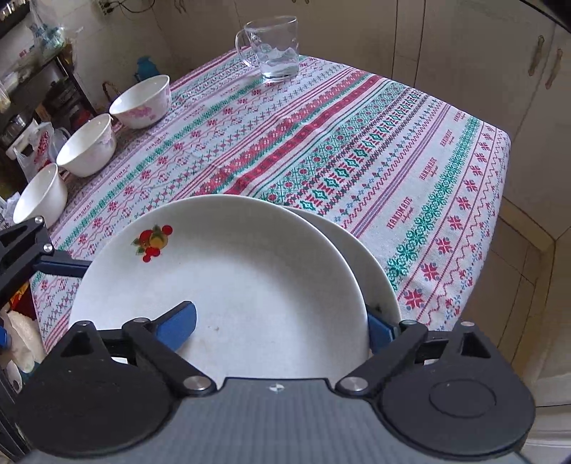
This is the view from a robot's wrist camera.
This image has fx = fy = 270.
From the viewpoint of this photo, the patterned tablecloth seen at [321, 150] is 10.4 inches away.
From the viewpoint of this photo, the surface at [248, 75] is 15.1 inches away.
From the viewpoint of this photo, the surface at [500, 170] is 8.7 inches away.
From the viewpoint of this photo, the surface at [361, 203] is 8.8 inches away.
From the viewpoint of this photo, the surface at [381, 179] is 9.2 inches away.
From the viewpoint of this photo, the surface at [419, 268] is 7.3 inches away.
